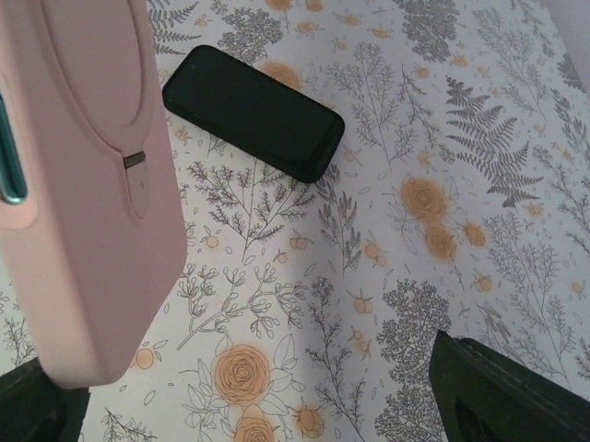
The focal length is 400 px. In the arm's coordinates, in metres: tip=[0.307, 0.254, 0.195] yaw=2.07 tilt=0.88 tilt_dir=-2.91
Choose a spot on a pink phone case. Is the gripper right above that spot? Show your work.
Pink phone case: pixel (91, 237)
Spot straight below the gripper: (190, 382)
Gap right in the picture ≈ -0.041 m
Gap up in the picture ≈ 0.023 m
Picture right, in the arm's axes = (cos(yaw), sin(yaw)) = (cos(2.07), sin(2.07)) = (-0.479, 0.878)
Picture up, in the arm's axes = (-sin(yaw), cos(yaw)) = (-0.878, -0.479)
Move = gap right * picture right + gap up * picture up = -0.041 * (-0.479, 0.878) + 0.023 * (-0.878, -0.479) = (-0.001, -0.047) m
New position = tip + move = (0.307, 0.254) + (-0.001, -0.047) = (0.306, 0.207) m
Length of the move = sqrt((-0.001)^2 + (-0.047)^2) = 0.047 m
Lined up (within 0.02 m)? 0.047 >= 0.02, so no
